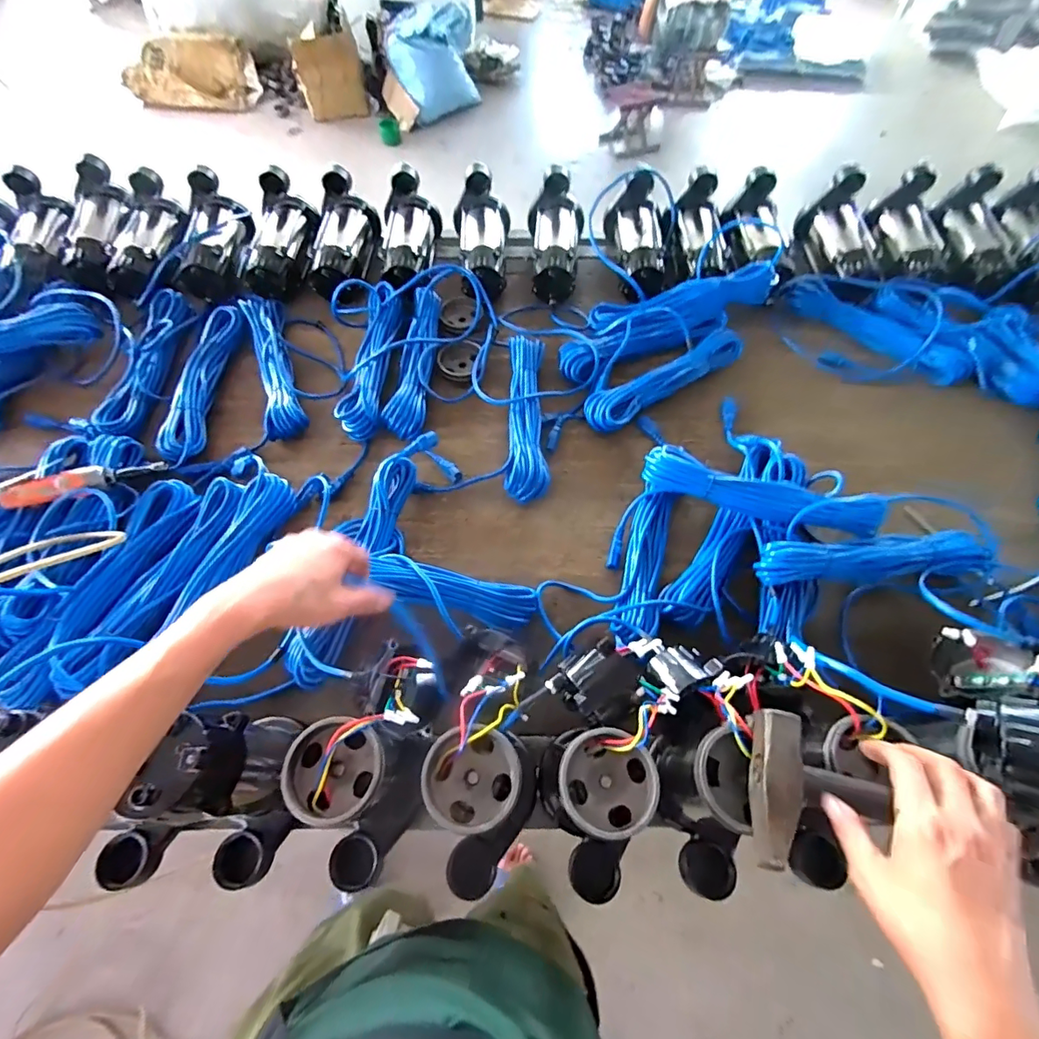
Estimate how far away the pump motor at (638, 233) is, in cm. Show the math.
Endpoints: (634, 171), (648, 297)
True size ≈ 25.9 cm
Size in the image = √((648 - 634)² + (297 - 171)²) = 127 px
Focal length ≈ 500 px
Depth = focal length × true size / size in the image = 500 × 25.9 / 127 = 102.0 cm
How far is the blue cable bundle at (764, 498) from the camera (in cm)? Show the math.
Endpoints: (641, 474), (877, 529)
True size ≈ 35.3 cm
Size in the image = √((877 - 641)² + (529 - 474)²) = 242 px
Depth = focal length × true size / size in the image = 500 × 35.3 / 242 = 72.9 cm
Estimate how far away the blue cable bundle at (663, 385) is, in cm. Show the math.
Endpoints: (585, 420), (741, 342)
True size ≈ 32.1 cm
Size in the image = √((741 - 585)² + (420 - 342)²) = 174 px
Depth = focal length × true size / size in the image = 500 × 32.1 / 174 = 92.2 cm
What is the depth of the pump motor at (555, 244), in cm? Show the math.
Endpoints: (555, 165), (555, 306)
True size ≈ 29.4 cm
Size in the image = 306 - 165 = 141 px
Depth = focal length × true size / size in the image = 500 × 29.4 / 141 = 104.3 cm
